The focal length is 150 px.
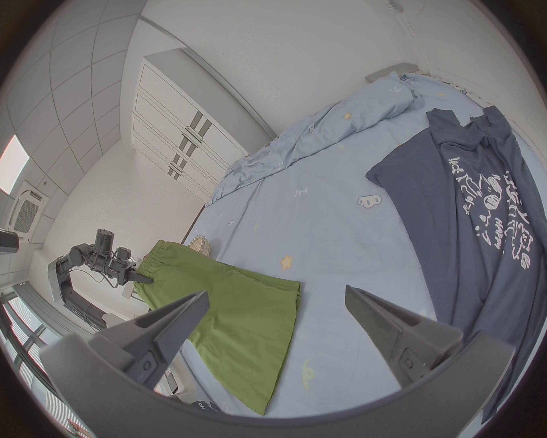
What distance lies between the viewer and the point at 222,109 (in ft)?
3.978

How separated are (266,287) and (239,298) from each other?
0.087 m

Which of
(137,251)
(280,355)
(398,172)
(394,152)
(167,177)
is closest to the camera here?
(280,355)

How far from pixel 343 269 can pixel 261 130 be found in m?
1.781

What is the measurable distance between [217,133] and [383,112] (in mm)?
1370

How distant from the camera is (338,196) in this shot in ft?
1.181

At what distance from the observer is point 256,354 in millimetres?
233

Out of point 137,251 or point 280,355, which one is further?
point 137,251

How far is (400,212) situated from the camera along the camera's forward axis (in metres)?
0.222

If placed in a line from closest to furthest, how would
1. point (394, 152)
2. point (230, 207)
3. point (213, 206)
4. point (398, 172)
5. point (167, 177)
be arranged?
point (398, 172) → point (394, 152) → point (230, 207) → point (213, 206) → point (167, 177)

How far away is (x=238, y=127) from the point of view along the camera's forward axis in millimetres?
1334

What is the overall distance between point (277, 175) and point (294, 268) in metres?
0.486

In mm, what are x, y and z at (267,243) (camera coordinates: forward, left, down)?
(440, 15, 71)

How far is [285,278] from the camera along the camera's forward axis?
0.322 metres

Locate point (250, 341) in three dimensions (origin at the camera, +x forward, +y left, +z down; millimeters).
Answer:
(262, 48, 263)

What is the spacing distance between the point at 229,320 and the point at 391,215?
441mm

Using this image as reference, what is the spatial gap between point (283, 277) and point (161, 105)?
1.909 metres

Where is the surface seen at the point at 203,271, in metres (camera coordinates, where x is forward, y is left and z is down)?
(0.402, 0.206, 0.155)

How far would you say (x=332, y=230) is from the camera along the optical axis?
31.5cm

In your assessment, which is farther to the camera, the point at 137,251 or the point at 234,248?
the point at 137,251

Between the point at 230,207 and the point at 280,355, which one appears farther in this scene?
the point at 230,207

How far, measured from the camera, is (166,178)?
2248 mm

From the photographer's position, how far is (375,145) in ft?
1.187
